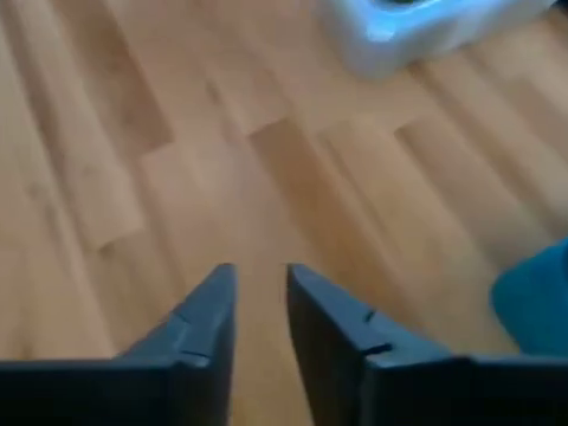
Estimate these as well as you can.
Input: What's the left-right separation from the fingertips to the blue bin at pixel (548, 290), in centimeters?
Output: 14.1cm to the right.
Input: Along the line the hand is pointing, how far ahead of the fingertips does the blue bin lie, in centimeters?
Output: 6.2cm.
